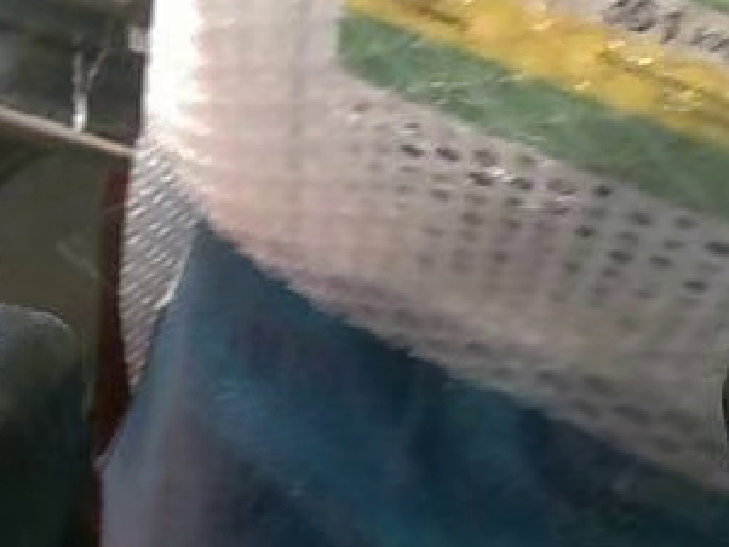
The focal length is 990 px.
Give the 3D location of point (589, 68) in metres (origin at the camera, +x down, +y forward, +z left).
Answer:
(-0.035, 0.169, -0.039)

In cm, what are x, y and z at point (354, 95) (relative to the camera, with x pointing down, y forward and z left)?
(-3.5, 19.4, 0.2)

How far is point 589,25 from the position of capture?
0.16 metres

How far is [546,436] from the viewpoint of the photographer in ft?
0.80

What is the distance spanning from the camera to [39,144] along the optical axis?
14.91 inches

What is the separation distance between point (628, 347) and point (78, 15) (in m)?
0.31

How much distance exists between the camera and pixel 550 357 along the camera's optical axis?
0.22m

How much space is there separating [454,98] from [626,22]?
3.6 cm

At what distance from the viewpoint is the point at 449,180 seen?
0.20m

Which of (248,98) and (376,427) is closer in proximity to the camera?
(248,98)

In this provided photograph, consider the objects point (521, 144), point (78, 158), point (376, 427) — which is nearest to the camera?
point (521, 144)

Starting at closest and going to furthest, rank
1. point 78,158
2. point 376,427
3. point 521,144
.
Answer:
point 521,144 < point 376,427 < point 78,158

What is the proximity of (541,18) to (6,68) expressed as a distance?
294mm

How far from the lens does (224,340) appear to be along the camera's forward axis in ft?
0.96

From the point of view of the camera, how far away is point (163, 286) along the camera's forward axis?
13.85 inches

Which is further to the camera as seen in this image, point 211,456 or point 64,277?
point 64,277

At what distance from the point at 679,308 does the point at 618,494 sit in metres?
0.07

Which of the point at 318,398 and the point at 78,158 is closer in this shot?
the point at 318,398

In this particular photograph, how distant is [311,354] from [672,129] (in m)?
0.13

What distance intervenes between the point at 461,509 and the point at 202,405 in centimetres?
9.4

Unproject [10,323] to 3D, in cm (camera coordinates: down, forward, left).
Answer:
(0.5, 8.9, 3.3)

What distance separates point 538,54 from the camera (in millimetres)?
171

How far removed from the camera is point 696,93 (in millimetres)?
164
